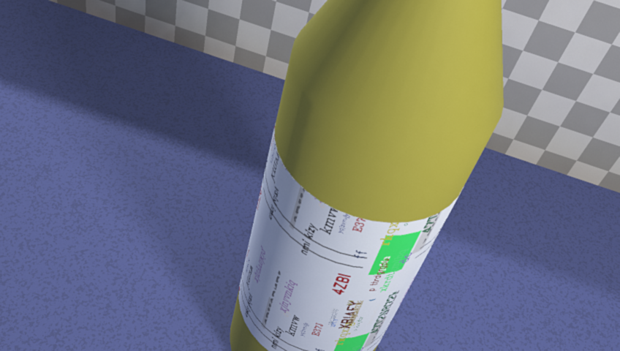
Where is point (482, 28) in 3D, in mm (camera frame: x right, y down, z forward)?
(51, -43, 206)

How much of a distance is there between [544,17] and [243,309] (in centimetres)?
28.5

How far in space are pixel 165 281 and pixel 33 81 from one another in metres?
0.182

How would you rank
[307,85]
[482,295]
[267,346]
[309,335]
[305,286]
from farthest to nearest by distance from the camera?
[482,295]
[267,346]
[309,335]
[305,286]
[307,85]

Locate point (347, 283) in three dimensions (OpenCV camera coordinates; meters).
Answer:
(0.015, 0.042, 0.269)

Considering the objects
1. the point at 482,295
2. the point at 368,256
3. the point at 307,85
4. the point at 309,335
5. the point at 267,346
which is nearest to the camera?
the point at 307,85

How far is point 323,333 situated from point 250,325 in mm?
43

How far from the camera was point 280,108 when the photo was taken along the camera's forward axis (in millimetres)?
252

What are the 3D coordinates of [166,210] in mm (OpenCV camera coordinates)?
(-86, 21, 416)

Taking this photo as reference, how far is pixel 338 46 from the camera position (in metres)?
0.215

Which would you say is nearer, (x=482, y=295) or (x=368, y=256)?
(x=368, y=256)

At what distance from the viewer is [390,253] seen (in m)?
0.257

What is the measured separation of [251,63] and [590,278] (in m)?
0.296

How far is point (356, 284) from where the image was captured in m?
0.270

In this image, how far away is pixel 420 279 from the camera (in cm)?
41.9

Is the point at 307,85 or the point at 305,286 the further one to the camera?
the point at 305,286

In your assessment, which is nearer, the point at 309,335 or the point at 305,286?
the point at 305,286

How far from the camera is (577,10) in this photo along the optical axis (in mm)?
454

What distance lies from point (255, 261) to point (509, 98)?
28.9cm

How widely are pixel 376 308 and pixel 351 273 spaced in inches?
1.30

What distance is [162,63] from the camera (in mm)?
505

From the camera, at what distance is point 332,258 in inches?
10.24

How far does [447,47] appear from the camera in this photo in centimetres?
20.4
